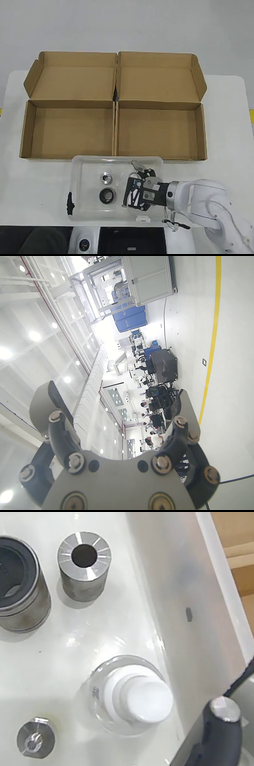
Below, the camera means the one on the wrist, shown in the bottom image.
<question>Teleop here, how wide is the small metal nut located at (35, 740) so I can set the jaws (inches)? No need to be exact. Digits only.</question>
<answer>1</answer>
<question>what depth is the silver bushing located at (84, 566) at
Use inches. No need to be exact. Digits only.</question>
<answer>8</answer>
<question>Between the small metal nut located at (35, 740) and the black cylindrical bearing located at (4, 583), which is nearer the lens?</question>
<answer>small metal nut</answer>
